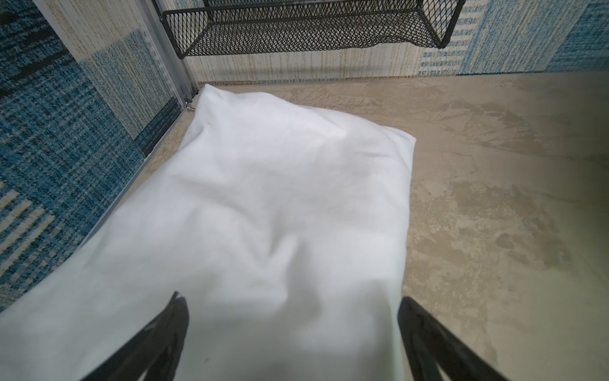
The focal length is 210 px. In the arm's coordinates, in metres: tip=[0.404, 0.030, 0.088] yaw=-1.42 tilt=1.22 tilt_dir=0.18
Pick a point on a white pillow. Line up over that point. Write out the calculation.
White pillow: pixel (263, 198)
Going straight down, the gripper lands at: (293, 315)
Error right in the picture ≈ -0.020 m
Error up in the picture ≈ 0.070 m
Picture right, in the arm's axes = (cos(yaw), sin(yaw)) = (cos(-1.42), sin(-1.42)) = (0.150, -0.989)
Picture up, in the arm's axes = (-sin(yaw), cos(yaw)) = (0.989, 0.150)
Move = error right × picture right + error up × picture up = -0.020 × (0.150, -0.989) + 0.070 × (0.989, 0.150) = (0.066, 0.030) m
Goal = tip + move = (0.404, 0.030) + (0.066, 0.030) = (0.470, 0.060) m
Distance to move = √(0.066² + 0.030²) = 0.072 m
Lined up before moving (within 0.02 m)? 0.072 ≥ 0.02, so no
